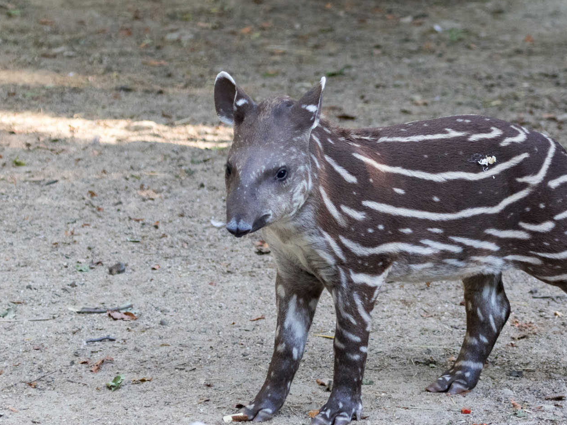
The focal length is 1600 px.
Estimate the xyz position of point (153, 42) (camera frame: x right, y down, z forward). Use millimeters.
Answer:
(-1749, -2289, 21582)

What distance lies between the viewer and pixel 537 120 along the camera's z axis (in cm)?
1721

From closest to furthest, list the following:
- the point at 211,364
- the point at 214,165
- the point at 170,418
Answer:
the point at 170,418, the point at 211,364, the point at 214,165

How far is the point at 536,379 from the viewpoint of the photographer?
9202 mm

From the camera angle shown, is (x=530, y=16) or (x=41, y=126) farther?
(x=530, y=16)

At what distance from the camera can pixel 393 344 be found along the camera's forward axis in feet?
33.2

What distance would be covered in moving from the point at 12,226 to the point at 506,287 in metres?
3.85

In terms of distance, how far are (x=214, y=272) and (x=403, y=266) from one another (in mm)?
3785

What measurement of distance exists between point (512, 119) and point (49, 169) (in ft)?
17.5

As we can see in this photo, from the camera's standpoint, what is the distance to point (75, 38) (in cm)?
2134

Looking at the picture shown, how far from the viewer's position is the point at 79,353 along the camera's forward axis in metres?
9.51

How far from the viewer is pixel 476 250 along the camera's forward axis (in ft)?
27.7

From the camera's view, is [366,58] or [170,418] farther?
[366,58]

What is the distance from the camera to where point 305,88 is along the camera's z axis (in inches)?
729

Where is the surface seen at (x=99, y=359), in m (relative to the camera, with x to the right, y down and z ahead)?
(-1.08, 0.86, 9.41)

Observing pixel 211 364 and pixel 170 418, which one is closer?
pixel 170 418

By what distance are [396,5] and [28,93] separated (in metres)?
9.09

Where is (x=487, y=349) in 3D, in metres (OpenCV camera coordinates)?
(1.18, 0.79, 9.23)

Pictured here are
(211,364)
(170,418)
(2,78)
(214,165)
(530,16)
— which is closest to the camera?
(170,418)

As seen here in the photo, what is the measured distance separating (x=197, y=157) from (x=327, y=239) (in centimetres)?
787

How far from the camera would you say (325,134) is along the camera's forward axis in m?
8.04

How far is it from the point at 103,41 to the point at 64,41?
529mm

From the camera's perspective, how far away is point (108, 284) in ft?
36.8
